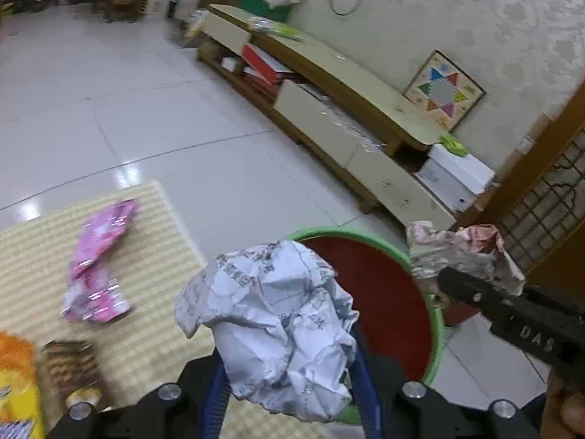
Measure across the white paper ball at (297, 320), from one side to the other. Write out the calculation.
Real span ≈ 5.0 cm
Edges: (227, 377), (340, 286)
Apparent span = √((340 - 227)² + (377 - 286)²) = 145 px
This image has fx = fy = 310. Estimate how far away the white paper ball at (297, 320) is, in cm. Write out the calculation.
Depth = focal length · real span / apparent span = 310 · 5.0 / 145 = 10.7 cm
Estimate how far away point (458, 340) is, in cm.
105.6
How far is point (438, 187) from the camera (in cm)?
108.6
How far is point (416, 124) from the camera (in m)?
1.10
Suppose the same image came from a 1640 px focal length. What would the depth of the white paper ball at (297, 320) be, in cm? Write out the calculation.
Depth = focal length · real span / apparent span = 1640 · 5.0 / 145 = 56.6 cm
